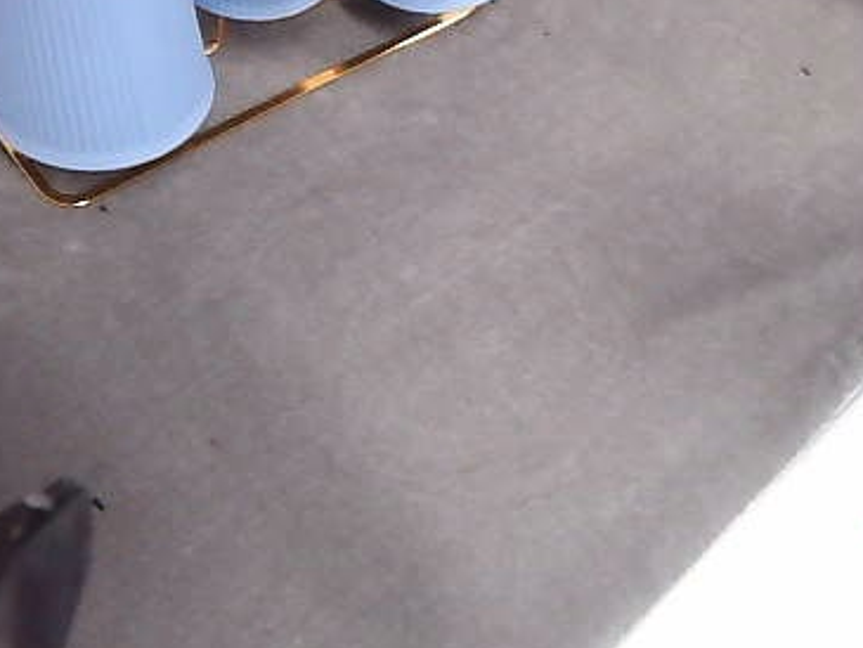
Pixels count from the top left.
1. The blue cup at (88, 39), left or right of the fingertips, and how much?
13.1 cm to the left, approximately.
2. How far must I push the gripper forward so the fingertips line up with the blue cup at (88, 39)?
24.3 cm or so.
